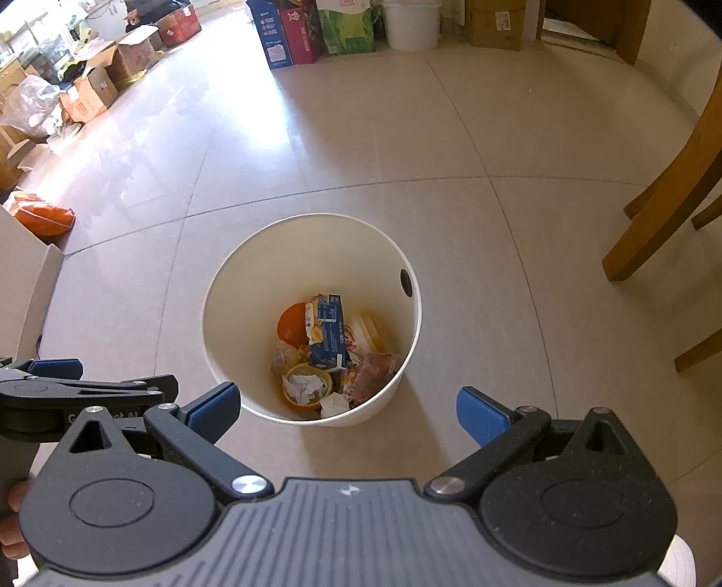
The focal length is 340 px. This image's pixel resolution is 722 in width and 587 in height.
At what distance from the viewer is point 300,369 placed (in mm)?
488

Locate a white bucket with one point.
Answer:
[412, 25]

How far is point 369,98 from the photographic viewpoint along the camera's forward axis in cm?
92.1

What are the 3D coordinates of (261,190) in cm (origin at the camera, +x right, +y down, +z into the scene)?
(-25.9, -31.0, 78.9)

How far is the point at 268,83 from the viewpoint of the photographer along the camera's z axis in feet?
3.419

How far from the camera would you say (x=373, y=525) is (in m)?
0.049

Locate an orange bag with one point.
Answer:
(43, 216)

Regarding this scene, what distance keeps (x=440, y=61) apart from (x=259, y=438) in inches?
54.67

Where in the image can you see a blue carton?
(328, 331)

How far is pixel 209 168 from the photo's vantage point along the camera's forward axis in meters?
0.860

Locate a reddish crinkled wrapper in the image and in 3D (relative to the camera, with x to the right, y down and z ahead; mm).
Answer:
(374,370), at (19, 86, 476)

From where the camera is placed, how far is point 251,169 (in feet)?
2.720

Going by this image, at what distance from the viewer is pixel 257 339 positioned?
18.31 inches

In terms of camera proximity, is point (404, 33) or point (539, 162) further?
point (404, 33)

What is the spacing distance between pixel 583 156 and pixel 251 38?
6.043 feet

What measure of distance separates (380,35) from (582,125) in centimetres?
92.5

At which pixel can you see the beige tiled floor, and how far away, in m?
(474, 136), 0.809 m

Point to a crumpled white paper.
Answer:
[305, 386]

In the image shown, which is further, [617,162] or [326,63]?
[326,63]

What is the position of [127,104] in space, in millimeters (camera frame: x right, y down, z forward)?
(-1319, -1163, 1243)

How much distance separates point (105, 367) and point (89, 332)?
147mm

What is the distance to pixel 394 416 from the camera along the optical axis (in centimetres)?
52.6

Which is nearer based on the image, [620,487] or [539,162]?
[620,487]
